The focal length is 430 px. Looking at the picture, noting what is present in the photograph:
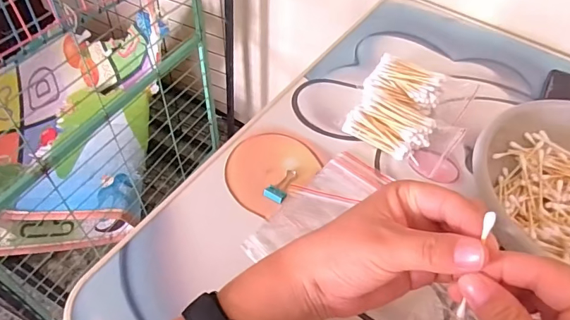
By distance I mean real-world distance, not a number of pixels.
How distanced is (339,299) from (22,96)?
1.186 metres

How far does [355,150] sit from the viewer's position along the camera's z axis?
442mm

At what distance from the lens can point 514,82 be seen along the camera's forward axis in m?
0.522

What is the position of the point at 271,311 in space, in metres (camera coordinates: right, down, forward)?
(-0.008, 0.094, 0.264)

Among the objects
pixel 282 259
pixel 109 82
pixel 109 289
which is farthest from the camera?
pixel 109 82

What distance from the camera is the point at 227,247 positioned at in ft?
1.198

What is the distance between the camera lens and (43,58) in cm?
112.1

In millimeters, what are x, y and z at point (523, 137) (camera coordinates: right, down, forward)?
(232, -22, 420)

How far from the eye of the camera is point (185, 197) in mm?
397

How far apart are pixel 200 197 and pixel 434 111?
260 mm

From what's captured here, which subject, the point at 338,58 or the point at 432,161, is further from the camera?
the point at 338,58

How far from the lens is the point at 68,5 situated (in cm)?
53.1

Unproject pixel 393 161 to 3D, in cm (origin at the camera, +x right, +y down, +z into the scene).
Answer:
(11.0, 0.1, 43.4)

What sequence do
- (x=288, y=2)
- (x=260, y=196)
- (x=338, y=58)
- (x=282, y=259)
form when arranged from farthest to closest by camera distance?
(x=288, y=2), (x=338, y=58), (x=260, y=196), (x=282, y=259)

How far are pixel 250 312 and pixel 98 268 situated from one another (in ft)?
0.527

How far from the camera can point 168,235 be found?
37.1 cm

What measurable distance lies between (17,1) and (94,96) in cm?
61.8

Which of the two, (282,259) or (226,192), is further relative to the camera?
(226,192)

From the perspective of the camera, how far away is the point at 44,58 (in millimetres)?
1125

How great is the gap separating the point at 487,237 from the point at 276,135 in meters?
0.263

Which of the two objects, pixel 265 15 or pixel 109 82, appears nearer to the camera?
pixel 265 15

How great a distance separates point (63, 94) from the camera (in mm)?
1114

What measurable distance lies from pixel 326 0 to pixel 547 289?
61.3 centimetres
